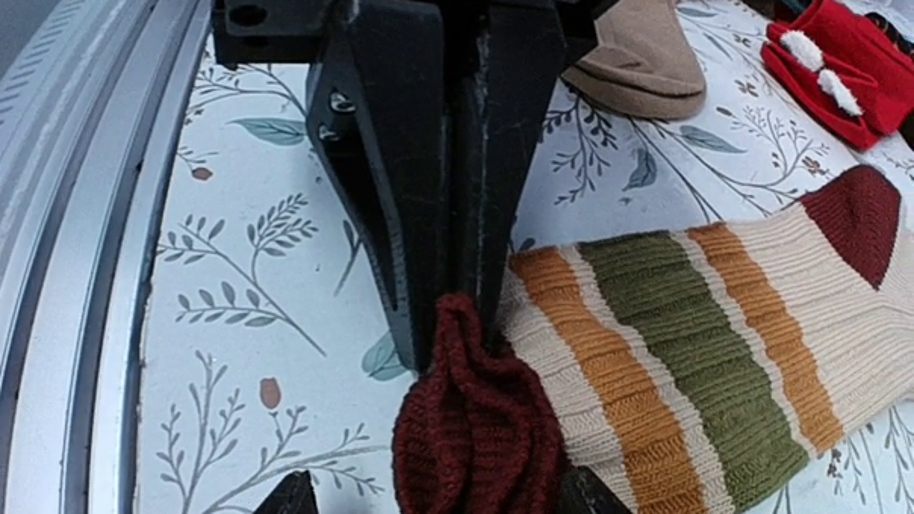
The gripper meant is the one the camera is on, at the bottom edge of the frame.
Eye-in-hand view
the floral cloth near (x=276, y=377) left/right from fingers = 41 mm to the left
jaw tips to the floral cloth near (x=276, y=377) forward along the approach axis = 34 mm
